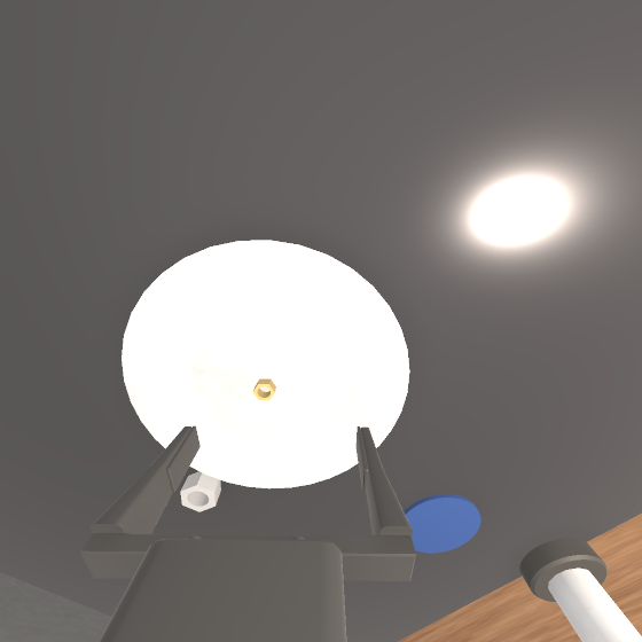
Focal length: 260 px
What's the range from the camera to the nut at pixel 263,393 (centimeters)?
23
nearer the camera? the plate at pixel 278,337 or the coaster at pixel 443,522
plate
Along the viewing direction, how far away is the surface at 54,225 (centimeters)?
18
If you measured straight from the coaster at pixel 443,522 to the plate at pixel 278,337 with a ruler, what would you get (centimeters)?
29
Which of the surface at 98,491 and the surface at 381,389 is at the front, depth-wise?
surface at 381,389
Need depth of the surface at 104,237 from the camera. Use centimeters.
19
